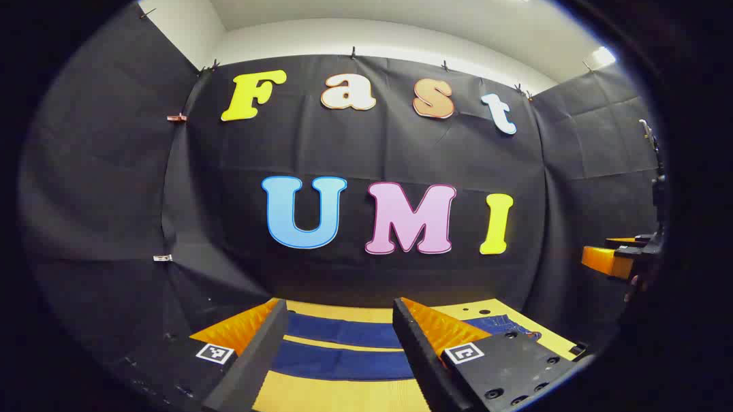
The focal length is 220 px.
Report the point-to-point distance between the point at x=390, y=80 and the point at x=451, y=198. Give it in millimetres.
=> 643mm
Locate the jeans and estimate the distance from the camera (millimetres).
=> x=341, y=362, 481mm
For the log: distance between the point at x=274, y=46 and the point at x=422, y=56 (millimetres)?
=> 794mm
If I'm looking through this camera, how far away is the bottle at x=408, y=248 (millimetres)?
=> no bottle in view
